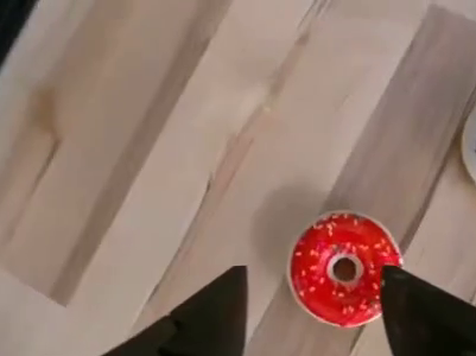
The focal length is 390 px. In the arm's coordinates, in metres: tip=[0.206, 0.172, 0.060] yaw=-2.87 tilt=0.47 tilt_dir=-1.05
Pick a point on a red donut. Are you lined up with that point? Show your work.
Red donut: pixel (344, 269)
Spot straight below the gripper: (320, 269)
Offset right in the image ≈ 0.011 m
Offset up in the image ≈ 0.000 m
Image right, in the arm's axes = (cos(yaw), sin(yaw)) = (cos(-2.87), sin(-2.87)) = (-0.963, -0.268)
Image up, in the arm's axes = (-sin(yaw), cos(yaw)) = (0.268, -0.963)
Move = offset right * image right + offset up * image up = 0.011 * (-0.963, -0.268) + 0.000 * (0.268, -0.963) = (-0.011, -0.003) m
New position = tip + move = (0.206, 0.172) + (-0.011, -0.003) = (0.195, 0.169) m
Distance to move = sqrt((-0.011)^2 + (-0.003)^2) = 0.011 m
Lined up (within 0.02 m)? 0.011 < 0.02, so yes
